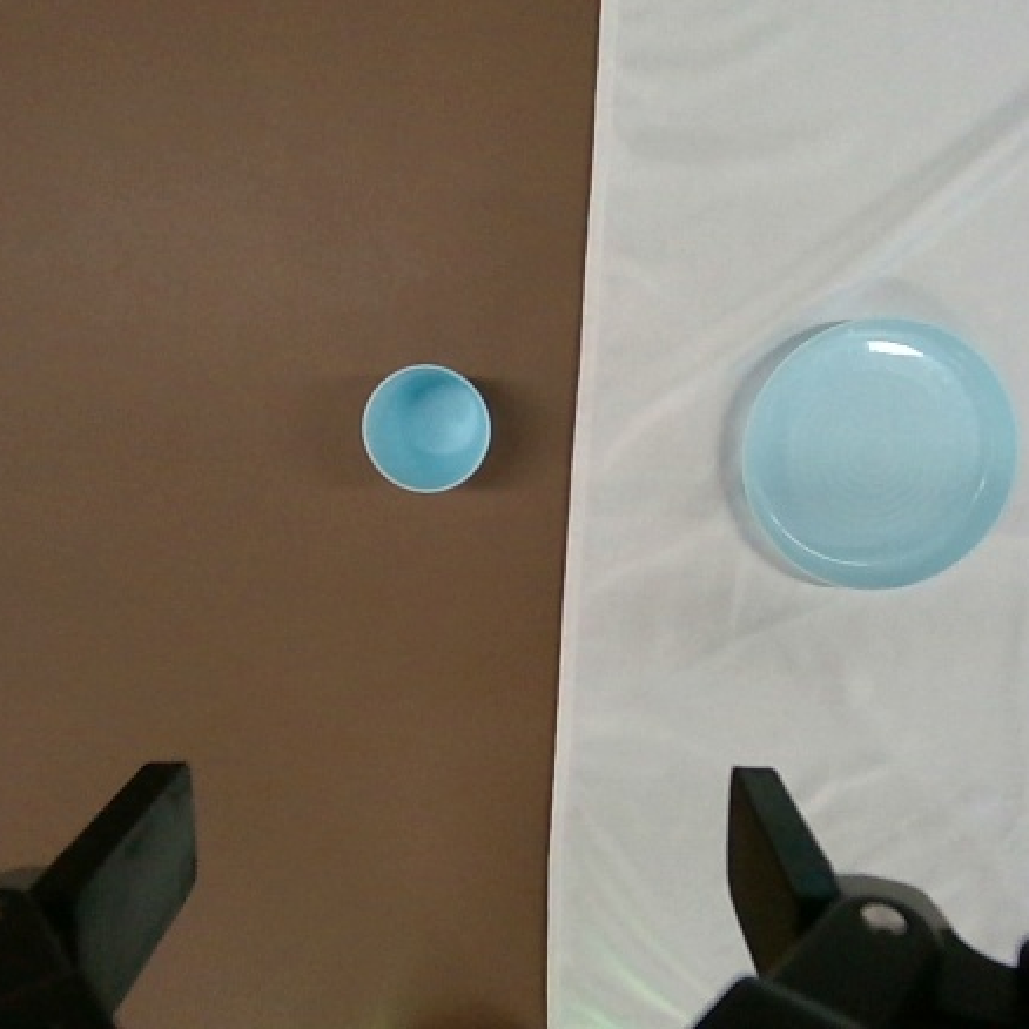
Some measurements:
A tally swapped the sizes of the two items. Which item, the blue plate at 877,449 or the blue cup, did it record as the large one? the blue cup
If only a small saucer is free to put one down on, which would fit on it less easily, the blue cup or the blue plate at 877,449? the blue plate
